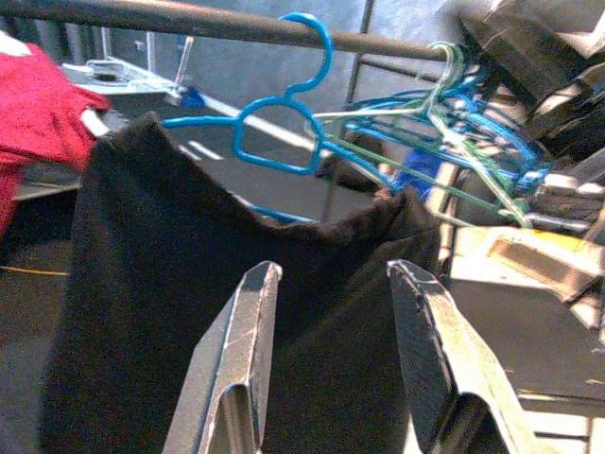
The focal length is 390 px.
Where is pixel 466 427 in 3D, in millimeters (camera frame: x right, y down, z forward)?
(28, 36, 68)

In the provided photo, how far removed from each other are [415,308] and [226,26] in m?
0.22

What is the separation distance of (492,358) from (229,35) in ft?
0.79

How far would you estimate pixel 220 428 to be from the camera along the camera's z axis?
0.213 feet

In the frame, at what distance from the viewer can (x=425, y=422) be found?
7.8 centimetres

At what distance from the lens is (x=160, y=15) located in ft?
0.68

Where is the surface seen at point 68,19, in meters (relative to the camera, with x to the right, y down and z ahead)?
(-0.113, -0.099, 0.181)

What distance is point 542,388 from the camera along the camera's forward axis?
76.7 centimetres

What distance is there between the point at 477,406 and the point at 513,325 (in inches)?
36.28

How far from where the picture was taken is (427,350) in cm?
7.8

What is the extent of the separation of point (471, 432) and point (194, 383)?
1.98 inches

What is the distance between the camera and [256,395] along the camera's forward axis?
0.07 metres

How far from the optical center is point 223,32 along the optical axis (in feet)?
0.78

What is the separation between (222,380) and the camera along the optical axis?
6.8 cm

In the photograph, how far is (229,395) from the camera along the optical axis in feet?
0.22

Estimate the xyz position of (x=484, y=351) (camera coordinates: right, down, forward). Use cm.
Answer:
(3.4, 2.4, 7.2)

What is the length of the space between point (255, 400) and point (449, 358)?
0.119 ft

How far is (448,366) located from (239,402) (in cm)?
3.8
